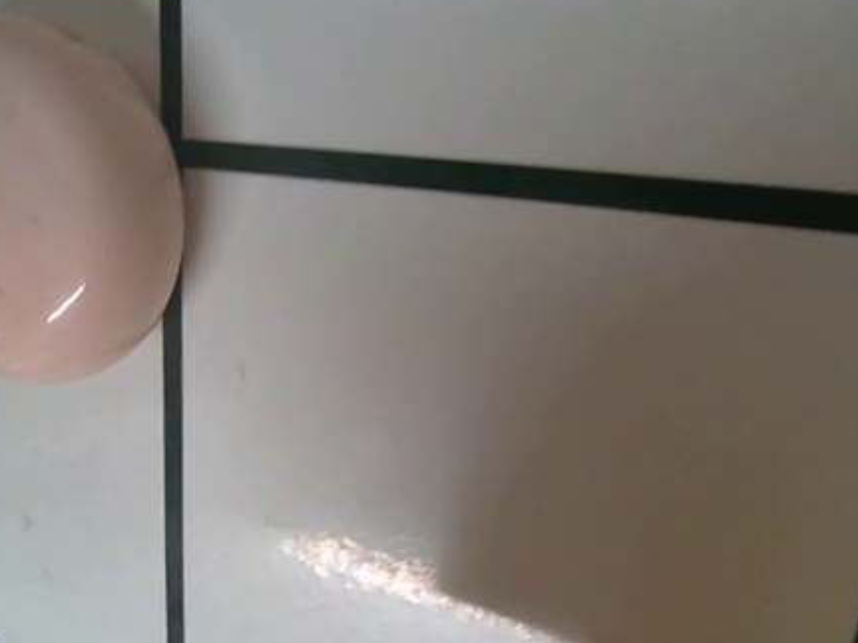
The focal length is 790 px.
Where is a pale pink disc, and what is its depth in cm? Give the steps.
Position in the image: (26, 192)
Edges: (28, 18), (28, 379)
Size in the image = 379 - 18 = 361 px
Physical size ~ 4.7 cm
Depth = focal length * physical size / size in the image = 790 * 4.7 / 361 = 10.3 cm
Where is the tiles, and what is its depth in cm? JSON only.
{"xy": [578, 341], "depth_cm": 9.3}
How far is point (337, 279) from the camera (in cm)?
10.5
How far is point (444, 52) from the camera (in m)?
0.09
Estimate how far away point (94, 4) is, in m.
0.11
